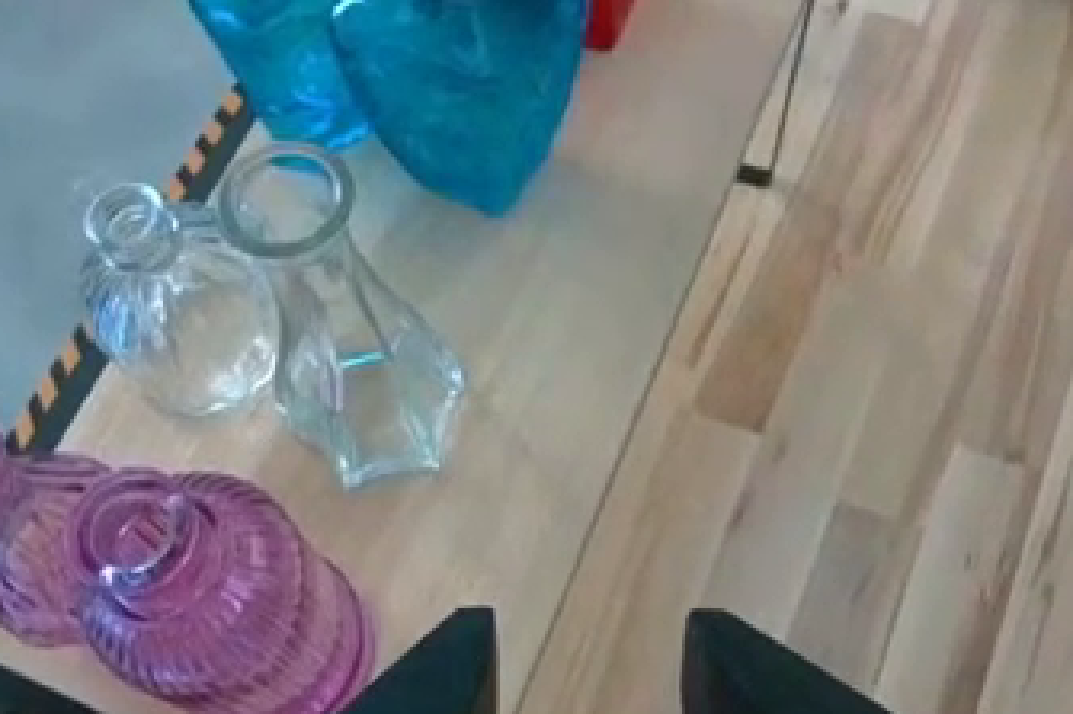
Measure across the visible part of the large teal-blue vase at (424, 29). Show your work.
Physical size ≈ 8.4 cm
Edges: (336, 3), (576, 74)
Size in pixels = √((576 - 336)² + (74 - 3)²) = 250 px
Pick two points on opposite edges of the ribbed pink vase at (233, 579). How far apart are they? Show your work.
Physical size ≈ 5.5 cm
Edges: (133, 681), (291, 522)
Size in pixels = √((291 - 133)² + (681 - 522)²) = 224 px
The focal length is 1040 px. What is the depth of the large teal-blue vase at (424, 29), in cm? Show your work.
Depth = focal length × physical size / size in pixels = 1040 × 8.4 / 250 = 34.9 cm
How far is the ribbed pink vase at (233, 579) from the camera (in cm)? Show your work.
Depth = focal length × physical size / size in pixels = 1040 × 5.5 / 224 = 25.5 cm
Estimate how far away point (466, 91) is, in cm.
34.6
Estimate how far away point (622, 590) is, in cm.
49.9
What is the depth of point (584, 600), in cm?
49.9
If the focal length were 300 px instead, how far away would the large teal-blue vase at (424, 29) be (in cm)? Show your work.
Depth = focal length × physical size / size in pixels = 300 × 8.4 / 250 = 10.1 cm
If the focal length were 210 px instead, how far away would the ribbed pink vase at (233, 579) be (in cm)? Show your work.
Depth = focal length × physical size / size in pixels = 210 × 5.5 / 224 = 5.2 cm
